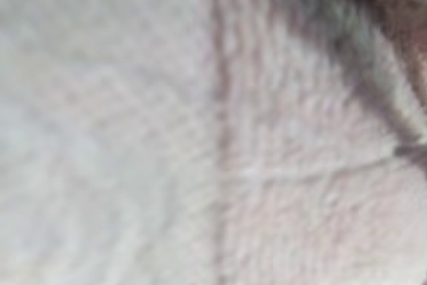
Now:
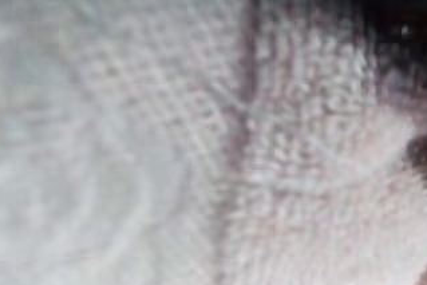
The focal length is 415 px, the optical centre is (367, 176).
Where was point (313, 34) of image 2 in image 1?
moved
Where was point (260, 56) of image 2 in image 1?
moved
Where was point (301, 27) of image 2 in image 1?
moved
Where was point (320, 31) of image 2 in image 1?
moved
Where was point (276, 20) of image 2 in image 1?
moved
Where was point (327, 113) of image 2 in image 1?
moved
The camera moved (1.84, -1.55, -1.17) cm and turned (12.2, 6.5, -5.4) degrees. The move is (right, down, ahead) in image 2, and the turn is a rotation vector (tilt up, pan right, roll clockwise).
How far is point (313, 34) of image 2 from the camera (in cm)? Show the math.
In image 1: it moved, so can't triangulate
Estimated depth ≈ 8.3 cm
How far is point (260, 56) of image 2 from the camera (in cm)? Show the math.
In image 1: it moved, so can't triangulate
Estimated depth ≈ 8.3 cm
